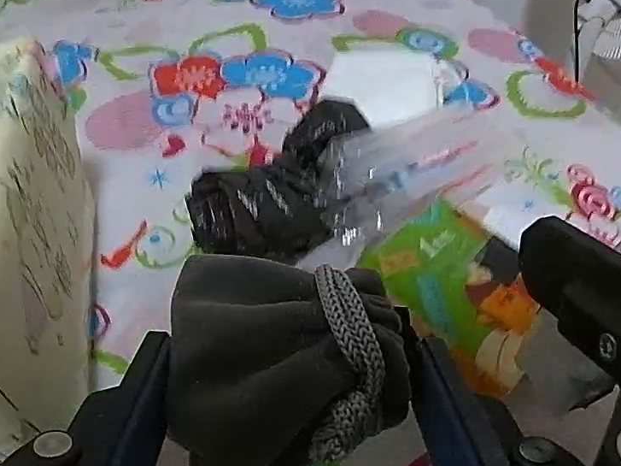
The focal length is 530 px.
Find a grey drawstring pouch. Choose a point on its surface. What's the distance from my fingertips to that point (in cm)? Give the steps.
Where the fingertips would meet: pixel (289, 346), depth ≈ 13.1 cm
Grey drawstring pouch: pixel (287, 361), depth ≈ 10.4 cm
Forward = object depth − fingertip depth = 10.4 − 13.1 = -2.7 cm
Right of the fingertips ≈ 0.0 cm
Down from the fingertips ≈ -0.4 cm
Distance = √(forward² + right² + down²) = √((-2.7)² + 0.0² + (-0.4)²) = 2.7 cm
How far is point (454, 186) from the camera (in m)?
0.23
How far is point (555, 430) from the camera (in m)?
0.17
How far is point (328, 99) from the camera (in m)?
0.25
